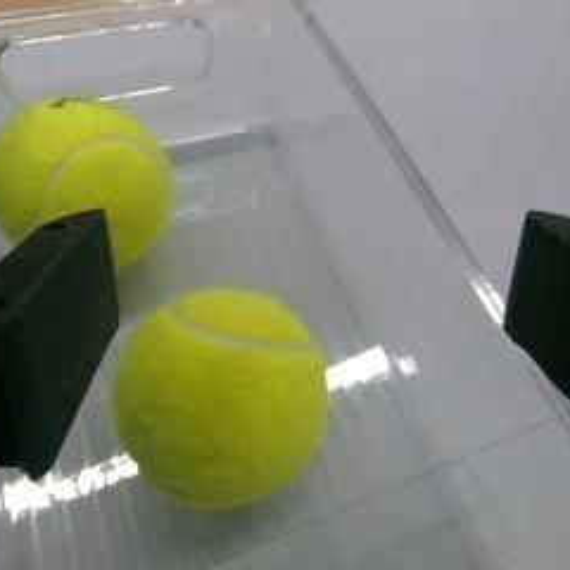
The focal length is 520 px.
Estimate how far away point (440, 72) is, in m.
0.315
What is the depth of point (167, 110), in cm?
27.2
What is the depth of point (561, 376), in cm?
8.9
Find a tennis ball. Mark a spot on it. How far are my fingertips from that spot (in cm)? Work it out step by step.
Where the fingertips would meet: at (302, 262), depth ≈ 10.8 cm
Tennis ball: at (219, 390), depth ≈ 14.7 cm
Forward = object depth − fingertip depth = 14.7 − 10.8 = 3.9 cm
Right of the fingertips ≈ -2.2 cm
Down from the fingertips ≈ 3.5 cm
Distance = √(forward² + right² + down²) = √(3.9² + (-2.2)² + 3.5²) = 5.7 cm
